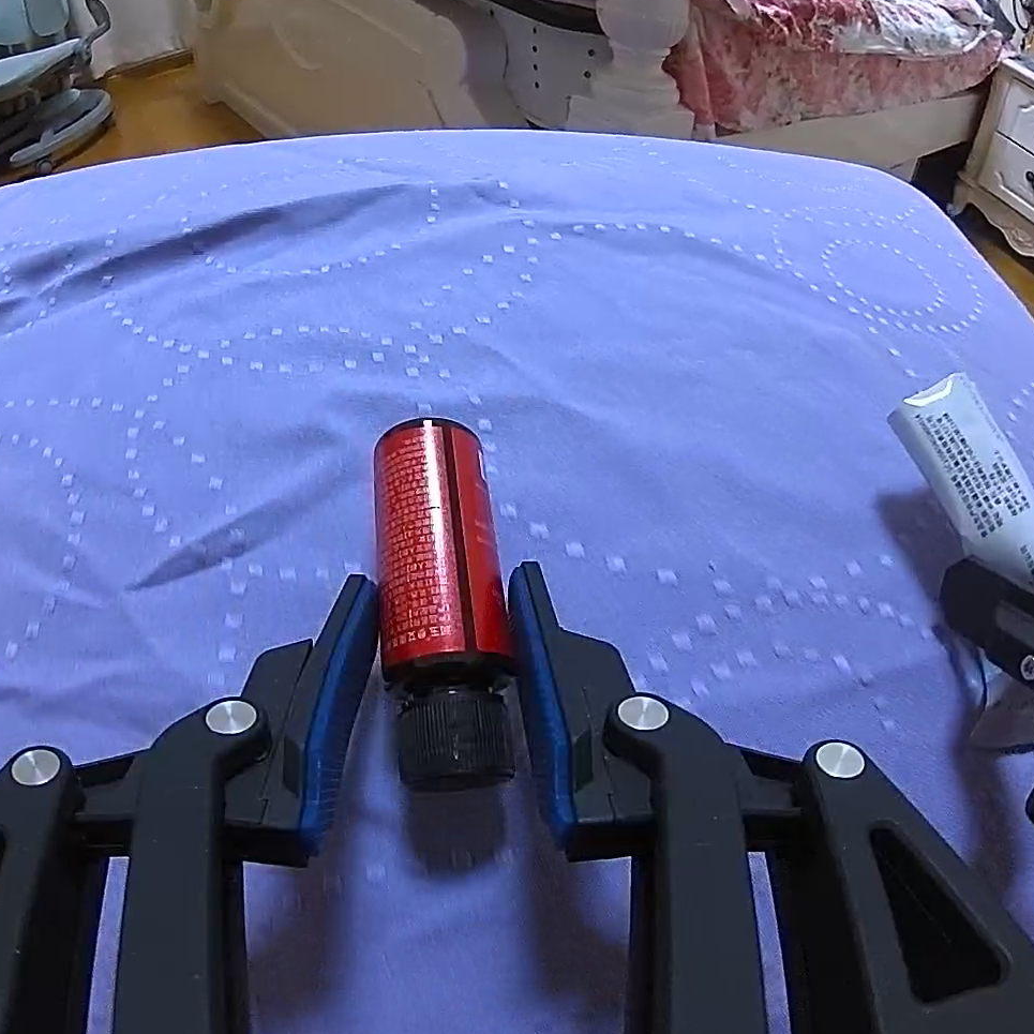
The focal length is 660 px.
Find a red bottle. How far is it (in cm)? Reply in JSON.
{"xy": [446, 645], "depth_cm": 10.0}
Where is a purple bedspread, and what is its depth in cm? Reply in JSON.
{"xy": [24, 461], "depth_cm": 16.7}
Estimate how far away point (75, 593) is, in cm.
13.9
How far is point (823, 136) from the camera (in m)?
0.861
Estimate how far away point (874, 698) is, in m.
0.113
